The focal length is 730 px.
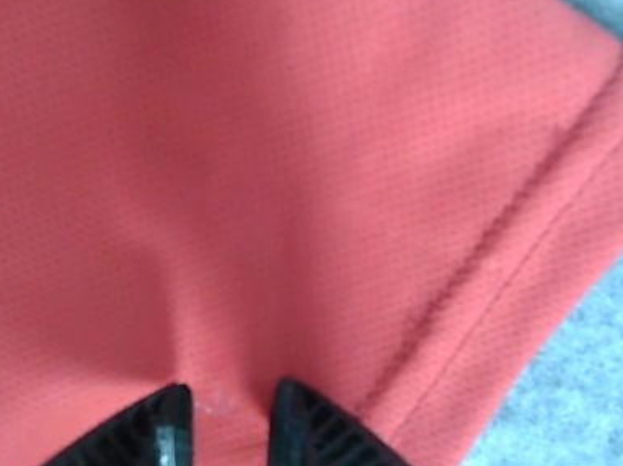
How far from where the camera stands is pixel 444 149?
0.406ft

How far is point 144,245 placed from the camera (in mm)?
128

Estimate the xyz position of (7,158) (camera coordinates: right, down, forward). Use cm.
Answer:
(-5.1, -1.3, 12.4)

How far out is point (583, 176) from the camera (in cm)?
12.4

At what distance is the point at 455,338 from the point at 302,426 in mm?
33

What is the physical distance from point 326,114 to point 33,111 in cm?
4.9

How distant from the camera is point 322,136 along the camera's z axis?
122 millimetres

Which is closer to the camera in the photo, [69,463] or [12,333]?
[69,463]

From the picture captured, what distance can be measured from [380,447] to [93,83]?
0.244 feet

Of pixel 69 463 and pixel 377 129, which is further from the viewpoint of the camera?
pixel 377 129

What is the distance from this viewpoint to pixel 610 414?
14.4cm

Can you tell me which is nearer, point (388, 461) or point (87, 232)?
point (388, 461)

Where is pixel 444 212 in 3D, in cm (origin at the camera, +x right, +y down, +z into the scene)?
(2.2, -0.3, 12.6)

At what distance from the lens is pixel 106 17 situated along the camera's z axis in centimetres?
12.0

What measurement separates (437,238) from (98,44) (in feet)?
0.213

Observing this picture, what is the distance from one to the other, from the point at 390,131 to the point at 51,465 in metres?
0.073

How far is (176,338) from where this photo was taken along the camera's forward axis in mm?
131

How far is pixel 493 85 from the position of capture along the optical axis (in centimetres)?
12.1

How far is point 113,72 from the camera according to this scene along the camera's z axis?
0.122 meters

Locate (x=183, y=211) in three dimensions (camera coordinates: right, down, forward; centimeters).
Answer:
(-2.2, -0.4, 12.7)
